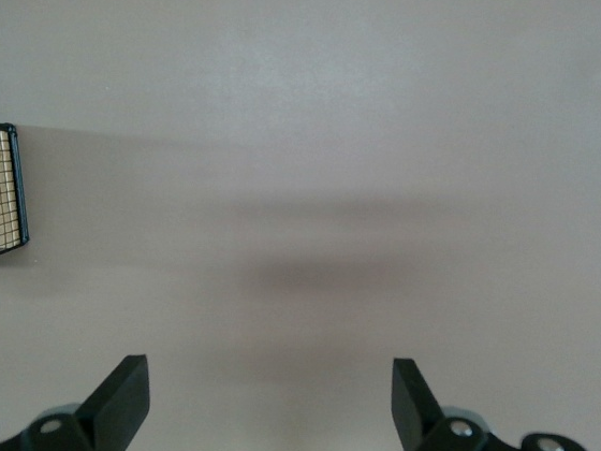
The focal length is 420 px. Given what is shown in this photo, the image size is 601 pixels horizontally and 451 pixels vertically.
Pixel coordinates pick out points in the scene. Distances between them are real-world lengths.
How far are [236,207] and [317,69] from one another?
7.87 inches

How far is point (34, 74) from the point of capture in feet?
1.669

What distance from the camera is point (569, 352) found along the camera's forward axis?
0.571 metres

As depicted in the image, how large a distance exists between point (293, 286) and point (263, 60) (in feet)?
0.949

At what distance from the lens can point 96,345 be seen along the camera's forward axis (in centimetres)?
57.9

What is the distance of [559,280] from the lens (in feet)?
1.807

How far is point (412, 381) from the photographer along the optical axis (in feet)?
0.421

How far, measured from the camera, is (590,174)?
1.714 feet

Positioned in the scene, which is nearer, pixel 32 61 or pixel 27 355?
pixel 32 61

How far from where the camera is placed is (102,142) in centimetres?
52.4

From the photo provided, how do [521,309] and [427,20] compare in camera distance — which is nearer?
[427,20]

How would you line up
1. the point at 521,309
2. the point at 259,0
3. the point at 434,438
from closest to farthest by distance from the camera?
the point at 434,438 → the point at 259,0 → the point at 521,309

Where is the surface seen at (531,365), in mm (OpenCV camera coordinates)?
(321, 195, 575)

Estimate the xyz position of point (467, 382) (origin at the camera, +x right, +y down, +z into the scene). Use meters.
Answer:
(0.234, 0.220, 0.582)

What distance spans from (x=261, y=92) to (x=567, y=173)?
0.400 metres

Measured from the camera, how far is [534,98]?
505mm

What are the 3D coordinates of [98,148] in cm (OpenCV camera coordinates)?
(-25.8, -9.8, 52.6)

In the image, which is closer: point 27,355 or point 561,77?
point 561,77

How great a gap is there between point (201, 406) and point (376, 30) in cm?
55.5

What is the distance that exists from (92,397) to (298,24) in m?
0.476

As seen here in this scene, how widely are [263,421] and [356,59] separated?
507mm

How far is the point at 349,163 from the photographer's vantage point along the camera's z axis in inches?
20.65

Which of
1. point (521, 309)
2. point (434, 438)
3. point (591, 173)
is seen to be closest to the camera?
point (434, 438)
